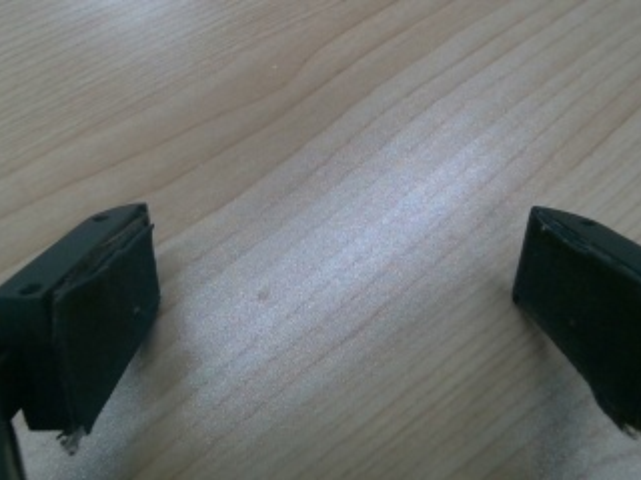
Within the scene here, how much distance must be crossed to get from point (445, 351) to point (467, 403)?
0.038ft

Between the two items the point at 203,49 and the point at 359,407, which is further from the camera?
the point at 203,49

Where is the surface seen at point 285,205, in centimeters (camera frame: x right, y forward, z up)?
(-0.9, 11.1, 0.9)

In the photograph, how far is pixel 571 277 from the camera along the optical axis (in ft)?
0.26

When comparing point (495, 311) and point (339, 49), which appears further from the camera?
point (339, 49)

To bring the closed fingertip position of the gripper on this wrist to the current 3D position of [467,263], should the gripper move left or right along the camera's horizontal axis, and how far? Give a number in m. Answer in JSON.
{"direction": "right", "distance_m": 0.029}

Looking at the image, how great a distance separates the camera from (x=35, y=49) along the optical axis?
128mm

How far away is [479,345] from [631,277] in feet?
0.13

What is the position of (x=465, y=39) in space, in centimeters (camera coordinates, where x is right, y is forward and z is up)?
(4.6, 13.7, 6.3)

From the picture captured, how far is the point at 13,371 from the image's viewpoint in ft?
0.20

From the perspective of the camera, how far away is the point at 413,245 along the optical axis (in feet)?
0.35

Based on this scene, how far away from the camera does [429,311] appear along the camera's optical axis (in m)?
0.10

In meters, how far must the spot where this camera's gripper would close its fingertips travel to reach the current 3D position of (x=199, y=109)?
0.06

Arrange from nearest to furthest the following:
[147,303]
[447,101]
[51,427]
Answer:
[51,427], [147,303], [447,101]

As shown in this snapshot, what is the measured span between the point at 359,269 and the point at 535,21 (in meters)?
0.10

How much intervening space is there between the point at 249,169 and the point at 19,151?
6.2cm

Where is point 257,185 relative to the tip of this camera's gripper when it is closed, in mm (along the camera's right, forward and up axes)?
(-23, 1, 16)

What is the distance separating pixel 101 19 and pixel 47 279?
0.11m

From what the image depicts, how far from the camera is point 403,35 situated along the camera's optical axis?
0.14 m

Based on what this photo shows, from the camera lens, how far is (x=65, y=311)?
6.1cm

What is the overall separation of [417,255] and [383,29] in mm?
77

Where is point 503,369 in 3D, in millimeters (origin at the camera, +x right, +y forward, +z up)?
(41, 97, -29)

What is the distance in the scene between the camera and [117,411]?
0.09 metres

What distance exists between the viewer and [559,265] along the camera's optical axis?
81mm

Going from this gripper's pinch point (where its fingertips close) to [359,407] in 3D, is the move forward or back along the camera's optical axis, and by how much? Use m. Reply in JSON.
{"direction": "back", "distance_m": 0.019}

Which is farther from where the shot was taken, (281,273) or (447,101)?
(447,101)

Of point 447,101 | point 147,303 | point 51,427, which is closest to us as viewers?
point 51,427
